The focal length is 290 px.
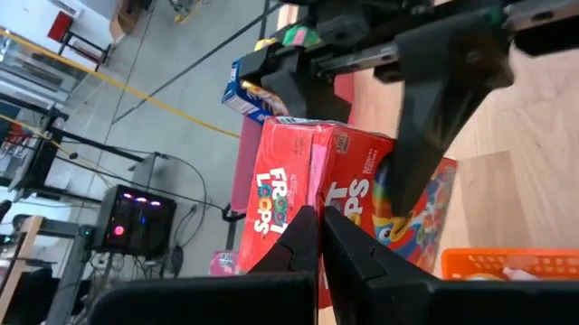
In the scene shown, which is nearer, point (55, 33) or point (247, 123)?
point (247, 123)

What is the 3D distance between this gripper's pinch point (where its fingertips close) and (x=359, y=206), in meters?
0.022

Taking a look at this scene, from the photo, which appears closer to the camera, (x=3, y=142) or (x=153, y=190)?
(x=3, y=142)

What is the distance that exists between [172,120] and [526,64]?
325.3cm

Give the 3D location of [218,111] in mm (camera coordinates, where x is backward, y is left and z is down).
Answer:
(-2539, 636, -468)

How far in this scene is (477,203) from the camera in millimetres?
294

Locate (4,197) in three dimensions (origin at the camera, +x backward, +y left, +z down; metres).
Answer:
(-2.227, 2.203, 0.245)

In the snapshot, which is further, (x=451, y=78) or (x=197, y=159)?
(x=197, y=159)

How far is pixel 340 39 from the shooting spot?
150mm

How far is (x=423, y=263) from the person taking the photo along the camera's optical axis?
0.534ft

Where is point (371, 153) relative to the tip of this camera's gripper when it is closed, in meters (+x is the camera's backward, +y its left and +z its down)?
(-0.011, -0.023, -0.024)

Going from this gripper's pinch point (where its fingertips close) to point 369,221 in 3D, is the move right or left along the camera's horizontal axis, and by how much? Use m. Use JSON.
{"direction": "right", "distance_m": 0.024}

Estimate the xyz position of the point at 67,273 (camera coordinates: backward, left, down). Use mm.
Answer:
(-2055, 1593, 766)

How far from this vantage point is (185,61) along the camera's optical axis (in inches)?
139.28

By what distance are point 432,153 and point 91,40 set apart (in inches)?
284.61

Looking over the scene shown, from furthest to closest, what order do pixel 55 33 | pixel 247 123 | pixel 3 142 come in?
pixel 55 33 > pixel 3 142 > pixel 247 123

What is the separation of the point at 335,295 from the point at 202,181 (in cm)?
234.5

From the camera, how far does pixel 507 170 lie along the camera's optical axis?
28.7cm

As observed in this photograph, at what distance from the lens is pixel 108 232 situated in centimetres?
205.8

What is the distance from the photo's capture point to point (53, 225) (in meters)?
2.078

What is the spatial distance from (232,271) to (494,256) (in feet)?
0.805

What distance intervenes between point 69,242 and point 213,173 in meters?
1.305

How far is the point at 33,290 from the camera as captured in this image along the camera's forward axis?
2200 millimetres

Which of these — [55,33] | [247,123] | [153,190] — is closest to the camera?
[247,123]

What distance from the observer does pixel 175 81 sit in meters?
3.531

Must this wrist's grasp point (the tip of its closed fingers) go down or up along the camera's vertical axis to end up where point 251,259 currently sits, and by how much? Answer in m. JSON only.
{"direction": "down", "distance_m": 0.024}

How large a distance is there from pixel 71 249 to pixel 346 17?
104.68 inches
